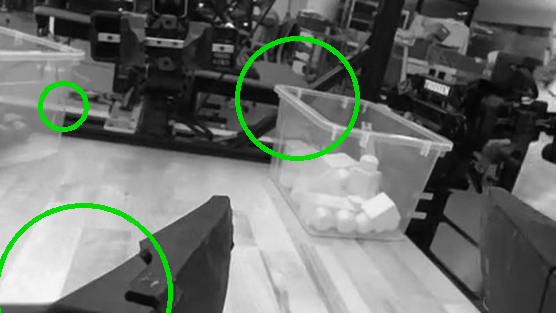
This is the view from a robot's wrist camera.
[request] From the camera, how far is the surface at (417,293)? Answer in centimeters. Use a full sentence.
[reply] The z-distance from the camera to the surface at (417,293) is 48.0 cm.
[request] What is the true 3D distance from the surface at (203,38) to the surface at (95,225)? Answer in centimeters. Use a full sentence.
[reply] The surface at (203,38) and the surface at (95,225) are 26.2 cm apart.
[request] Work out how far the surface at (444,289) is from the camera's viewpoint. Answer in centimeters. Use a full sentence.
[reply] From where the picture was taken, the surface at (444,289) is about 49.8 cm away.
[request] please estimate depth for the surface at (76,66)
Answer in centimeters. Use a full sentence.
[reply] The surface at (76,66) sits 59.1 cm from the camera.
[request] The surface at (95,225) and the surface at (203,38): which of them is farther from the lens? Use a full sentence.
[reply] Of the surface at (95,225) and the surface at (203,38), the one sitting further away is the surface at (203,38).
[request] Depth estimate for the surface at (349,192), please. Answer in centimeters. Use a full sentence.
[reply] The surface at (349,192) is at a depth of 56.5 cm.
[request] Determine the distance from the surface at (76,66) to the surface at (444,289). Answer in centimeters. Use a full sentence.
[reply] Between the surface at (76,66) and the surface at (444,289), the distance is 54.9 cm.
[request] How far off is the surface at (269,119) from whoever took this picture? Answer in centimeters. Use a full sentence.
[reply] Measured from the camera, the surface at (269,119) is 80.8 cm away.
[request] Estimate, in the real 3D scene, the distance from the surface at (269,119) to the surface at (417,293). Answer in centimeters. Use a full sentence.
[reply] The estimated distance from the surface at (417,293) to the surface at (269,119) is 42.9 cm.
